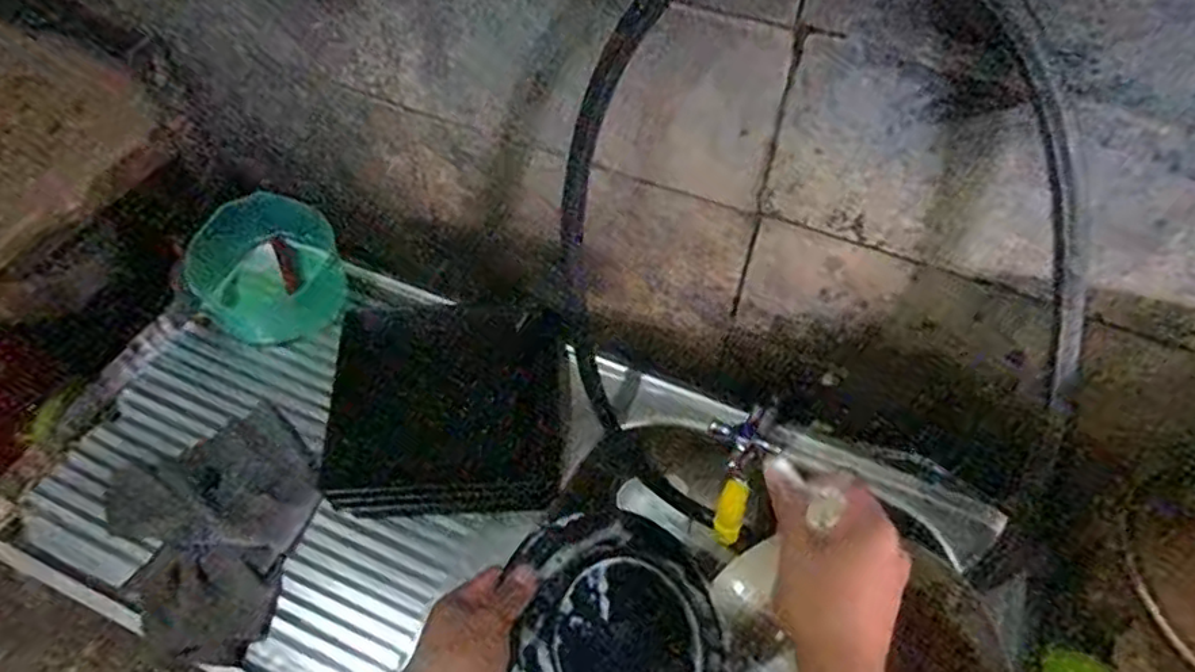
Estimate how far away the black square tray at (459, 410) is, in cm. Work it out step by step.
Endpoints: (328, 421), (564, 421)
Real size ≈ 22.1 cm
Size in the image = 564 - 328 = 236 px
Focal length ≈ 760 px
Distance from the camera = focal length * real size / size in the image = 760 * 22.1 / 236 = 71.2 cm
